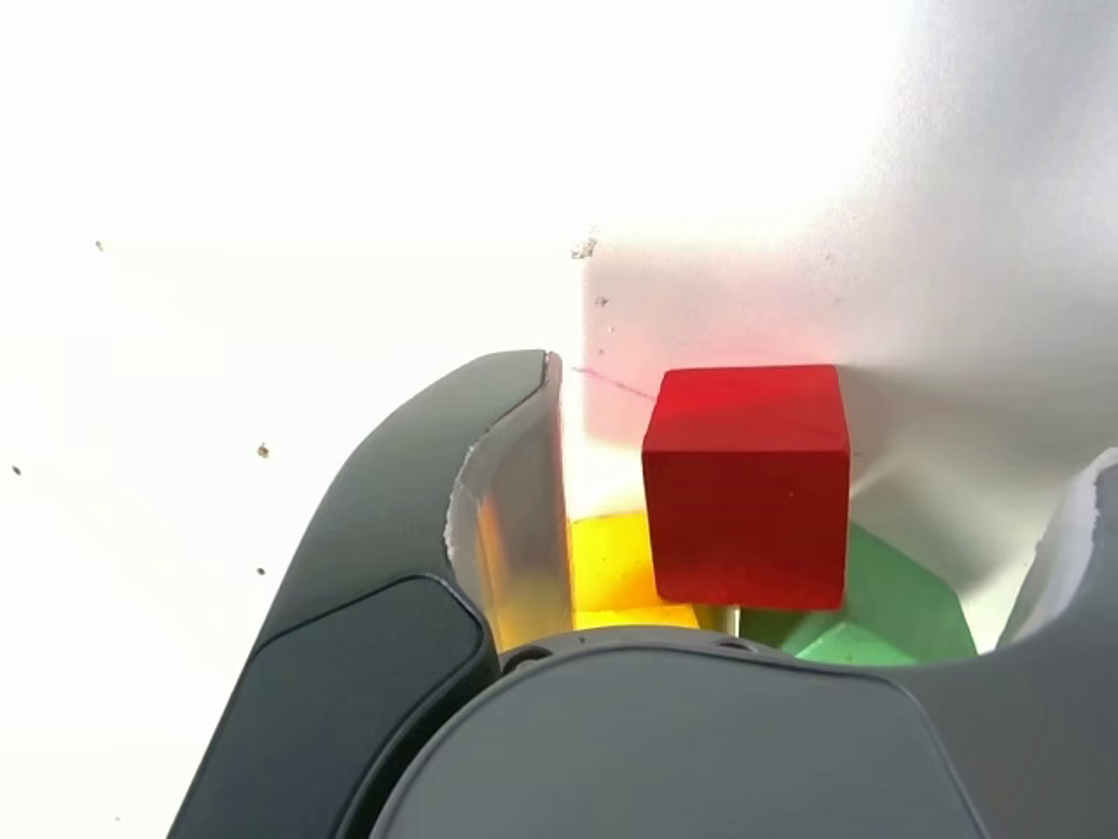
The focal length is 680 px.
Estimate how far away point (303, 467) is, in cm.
22.3
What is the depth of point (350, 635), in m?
0.068
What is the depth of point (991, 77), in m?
0.125
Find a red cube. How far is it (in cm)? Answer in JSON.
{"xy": [746, 483], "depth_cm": 13.4}
